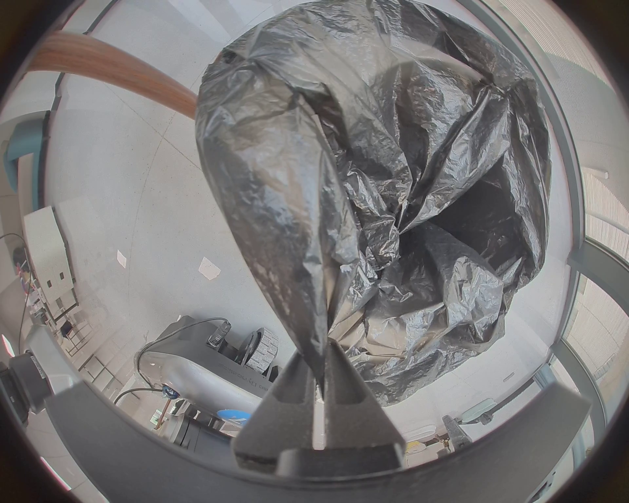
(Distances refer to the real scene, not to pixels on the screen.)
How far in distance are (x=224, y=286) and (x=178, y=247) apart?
17.9 centimetres

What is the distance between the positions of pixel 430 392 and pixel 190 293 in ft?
3.963

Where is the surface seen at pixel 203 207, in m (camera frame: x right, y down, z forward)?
(-0.277, -0.111, 0.375)

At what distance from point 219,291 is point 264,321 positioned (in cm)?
16.4

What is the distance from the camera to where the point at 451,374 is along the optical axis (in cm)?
57.5

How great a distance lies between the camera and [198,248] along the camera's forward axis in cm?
41.1

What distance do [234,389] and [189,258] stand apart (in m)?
0.362

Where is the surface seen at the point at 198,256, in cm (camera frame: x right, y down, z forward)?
(-32.3, 1.5, 42.1)

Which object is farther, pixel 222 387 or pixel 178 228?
pixel 178 228

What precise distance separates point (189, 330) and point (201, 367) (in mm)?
147

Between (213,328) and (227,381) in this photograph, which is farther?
(213,328)

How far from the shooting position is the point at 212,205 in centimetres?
37.4

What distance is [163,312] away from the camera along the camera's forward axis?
1.650ft

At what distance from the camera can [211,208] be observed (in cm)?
37.6

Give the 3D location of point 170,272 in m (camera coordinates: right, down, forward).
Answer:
(-0.459, 0.066, 0.442)

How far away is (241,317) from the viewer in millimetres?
491

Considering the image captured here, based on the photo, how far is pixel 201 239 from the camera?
1.322 feet

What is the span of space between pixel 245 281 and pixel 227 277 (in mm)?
55

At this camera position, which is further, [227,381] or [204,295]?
[204,295]

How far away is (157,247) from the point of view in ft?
1.350

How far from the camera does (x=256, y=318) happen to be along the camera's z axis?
1.607ft
